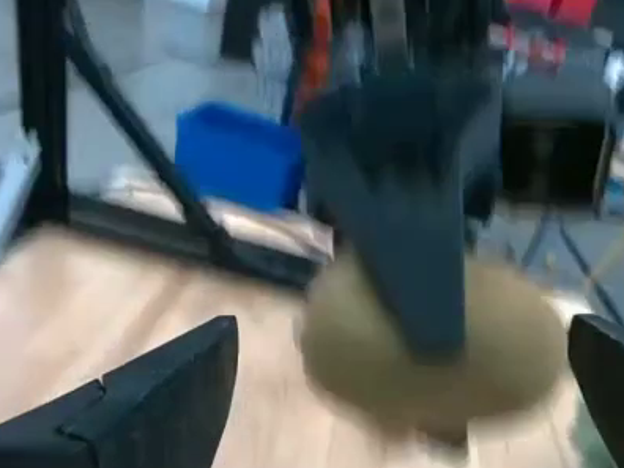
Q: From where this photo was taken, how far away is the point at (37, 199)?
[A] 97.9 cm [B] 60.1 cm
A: B
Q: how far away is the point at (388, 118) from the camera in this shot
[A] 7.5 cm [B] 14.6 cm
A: B
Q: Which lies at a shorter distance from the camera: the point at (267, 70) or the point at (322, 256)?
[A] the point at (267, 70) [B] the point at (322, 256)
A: B
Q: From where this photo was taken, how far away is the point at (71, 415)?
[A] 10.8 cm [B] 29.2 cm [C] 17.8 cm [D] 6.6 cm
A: D
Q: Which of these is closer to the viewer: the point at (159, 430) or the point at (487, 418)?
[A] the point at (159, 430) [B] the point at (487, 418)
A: A
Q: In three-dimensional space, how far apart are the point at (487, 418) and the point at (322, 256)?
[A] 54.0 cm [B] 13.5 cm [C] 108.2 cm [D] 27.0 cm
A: A
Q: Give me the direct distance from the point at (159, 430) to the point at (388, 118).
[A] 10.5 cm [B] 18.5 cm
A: A
